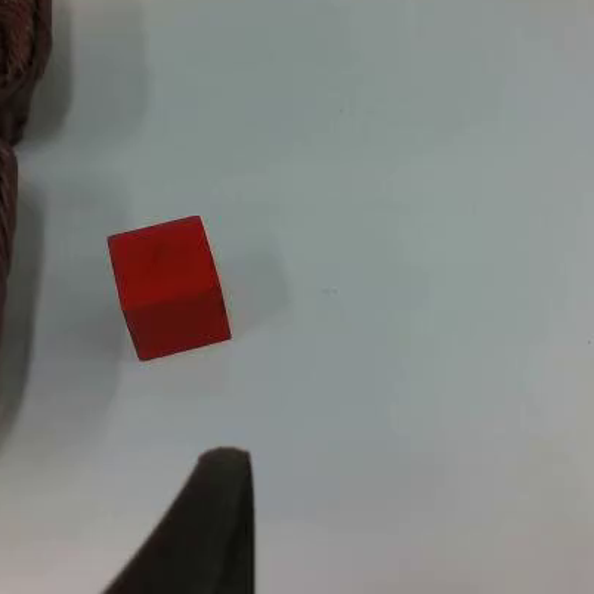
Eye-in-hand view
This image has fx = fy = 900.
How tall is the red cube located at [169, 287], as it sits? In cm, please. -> About 5 cm.
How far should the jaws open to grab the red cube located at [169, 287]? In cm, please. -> About 5 cm.
